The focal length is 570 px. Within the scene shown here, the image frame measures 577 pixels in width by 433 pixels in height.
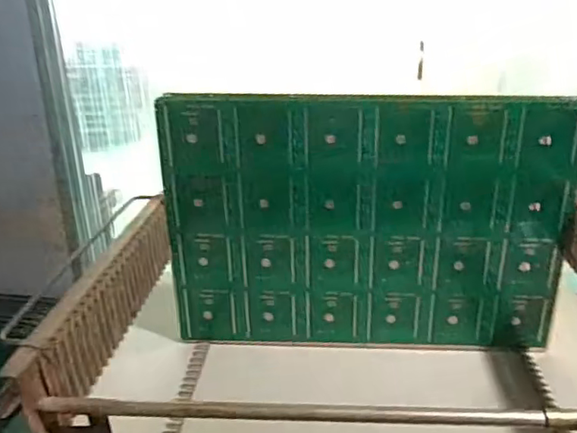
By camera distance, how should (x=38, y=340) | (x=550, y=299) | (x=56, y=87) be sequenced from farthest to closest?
(x=56, y=87) > (x=550, y=299) > (x=38, y=340)

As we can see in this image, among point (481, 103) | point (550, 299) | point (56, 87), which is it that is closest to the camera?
point (481, 103)

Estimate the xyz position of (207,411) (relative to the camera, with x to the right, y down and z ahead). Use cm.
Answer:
(-6.2, 15.2, 44.1)

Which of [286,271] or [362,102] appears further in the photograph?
[286,271]

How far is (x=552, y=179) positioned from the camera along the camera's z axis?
68.1 cm

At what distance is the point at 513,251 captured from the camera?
0.718m

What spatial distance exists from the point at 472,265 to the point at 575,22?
119.0 centimetres

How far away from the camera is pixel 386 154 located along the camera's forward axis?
2.246 feet

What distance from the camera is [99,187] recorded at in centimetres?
177.8

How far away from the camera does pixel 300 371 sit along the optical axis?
780mm

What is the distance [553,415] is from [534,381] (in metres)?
0.337

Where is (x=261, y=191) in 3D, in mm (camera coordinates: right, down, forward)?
(-33, -31, 716)

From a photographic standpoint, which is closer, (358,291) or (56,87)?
(358,291)

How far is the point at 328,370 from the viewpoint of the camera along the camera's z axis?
0.792 meters

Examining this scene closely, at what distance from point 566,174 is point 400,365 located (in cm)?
34.0

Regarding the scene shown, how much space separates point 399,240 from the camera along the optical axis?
0.726m

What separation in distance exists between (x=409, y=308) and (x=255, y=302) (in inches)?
8.35

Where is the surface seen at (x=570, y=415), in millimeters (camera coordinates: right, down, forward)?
(206, 145, 404)

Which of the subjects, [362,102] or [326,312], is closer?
[362,102]

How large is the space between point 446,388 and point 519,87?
1186 mm

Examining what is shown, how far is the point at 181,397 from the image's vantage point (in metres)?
0.711

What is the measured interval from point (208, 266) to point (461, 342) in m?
0.366

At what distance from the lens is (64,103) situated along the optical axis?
66.87 inches
